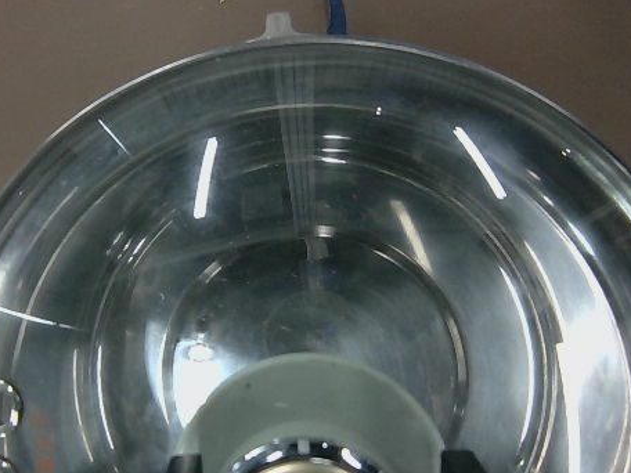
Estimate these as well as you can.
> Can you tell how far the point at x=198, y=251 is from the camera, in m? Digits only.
0.283
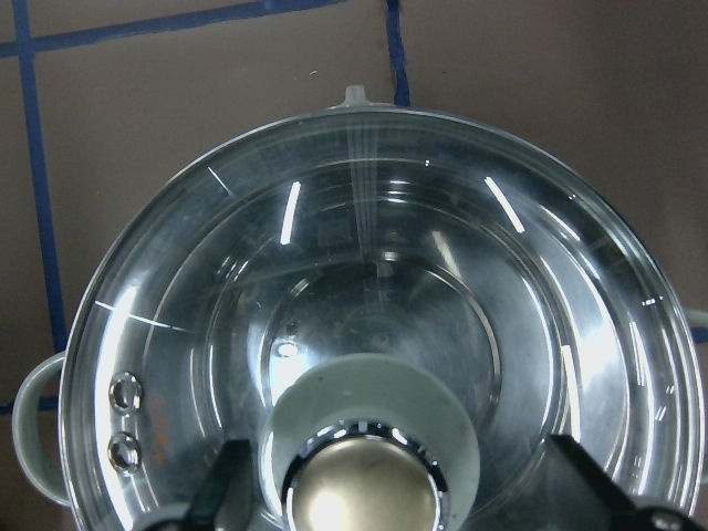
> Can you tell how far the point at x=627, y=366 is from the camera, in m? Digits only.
0.201
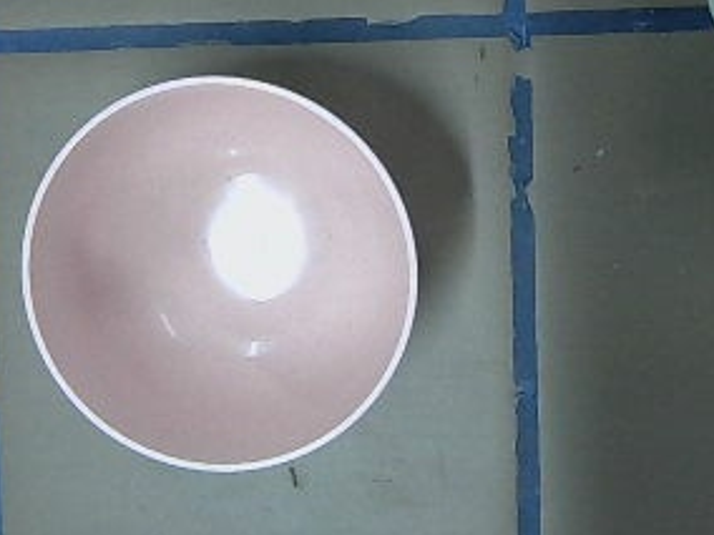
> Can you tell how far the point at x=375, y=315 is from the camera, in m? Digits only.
0.464
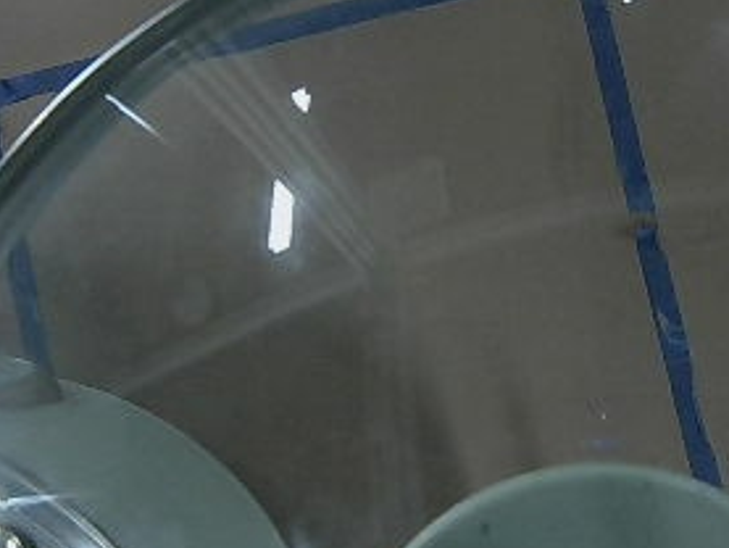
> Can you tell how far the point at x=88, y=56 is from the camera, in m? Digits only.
0.496
